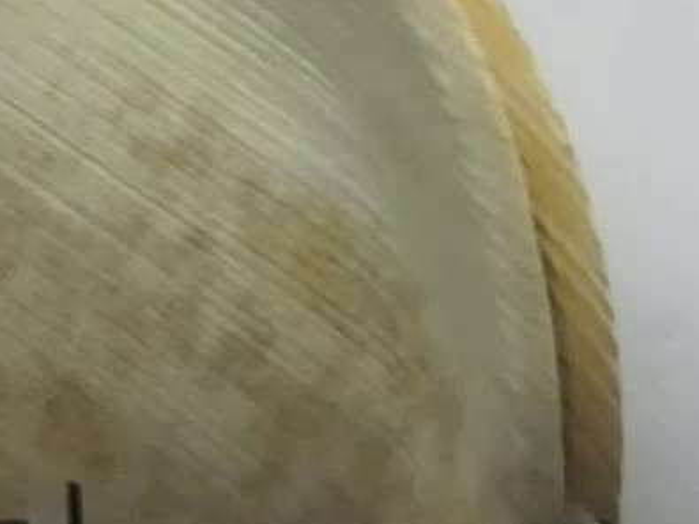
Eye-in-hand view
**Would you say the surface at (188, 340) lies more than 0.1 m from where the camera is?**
Yep.

